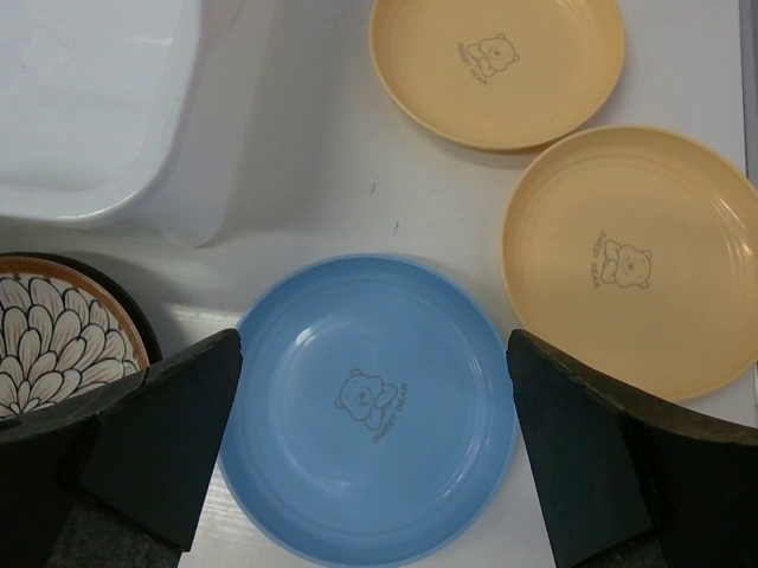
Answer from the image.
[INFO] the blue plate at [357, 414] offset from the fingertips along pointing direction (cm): 5.4
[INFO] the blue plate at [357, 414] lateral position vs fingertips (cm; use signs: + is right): -1.7
